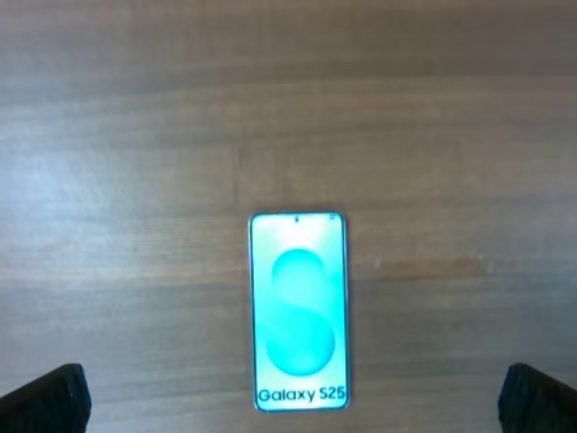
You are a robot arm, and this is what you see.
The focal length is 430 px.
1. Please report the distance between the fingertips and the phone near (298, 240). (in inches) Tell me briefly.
Approximately 8.9 in.
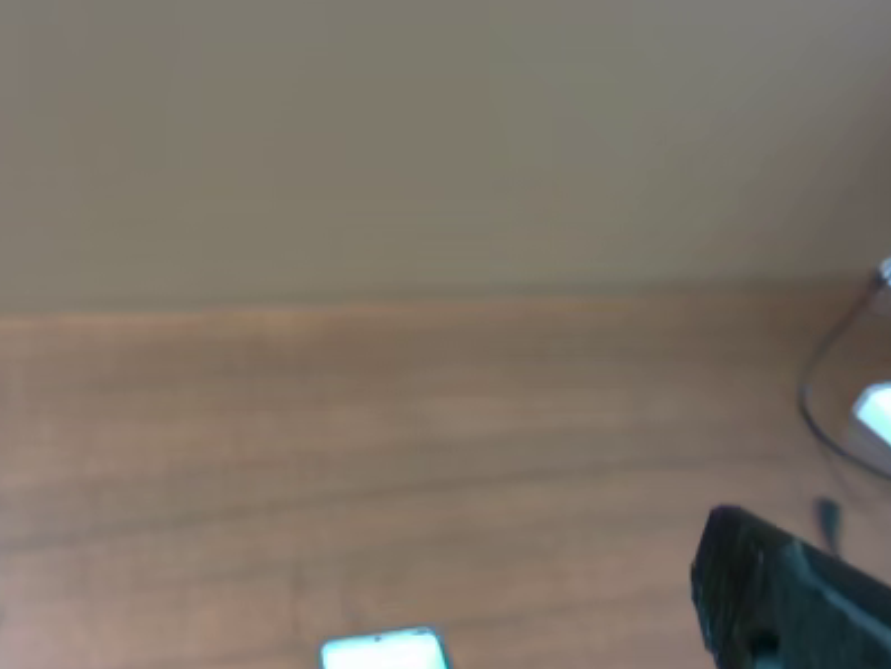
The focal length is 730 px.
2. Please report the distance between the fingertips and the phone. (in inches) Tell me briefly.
Approximately 13.8 in.
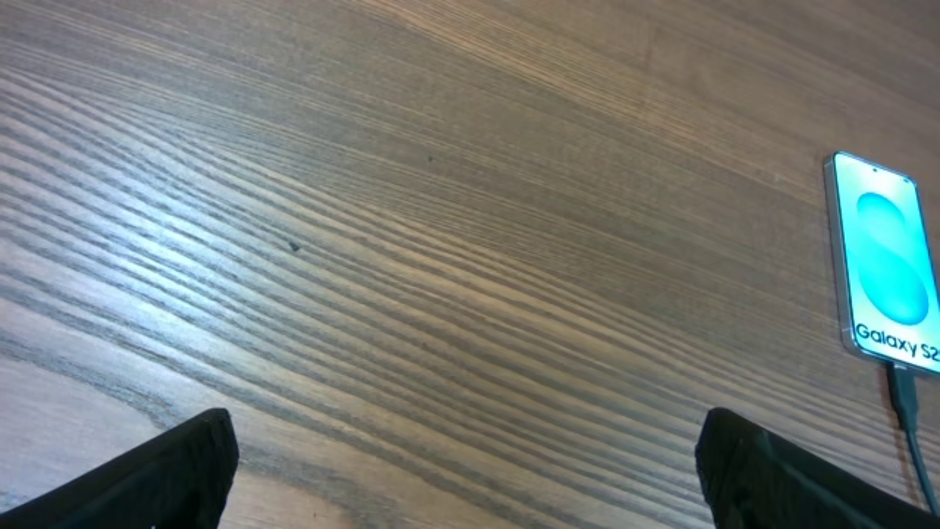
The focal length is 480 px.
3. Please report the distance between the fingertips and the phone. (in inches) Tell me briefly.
Approximately 12.8 in.
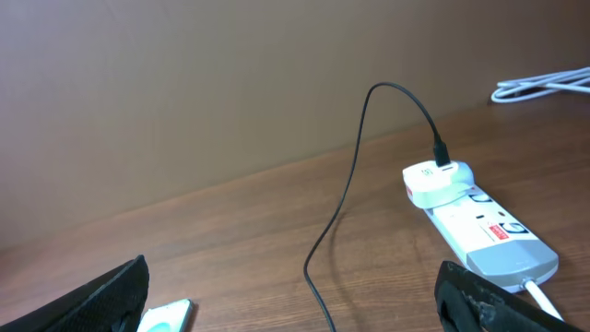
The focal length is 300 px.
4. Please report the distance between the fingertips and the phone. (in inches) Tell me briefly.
Approximately 13.1 in.
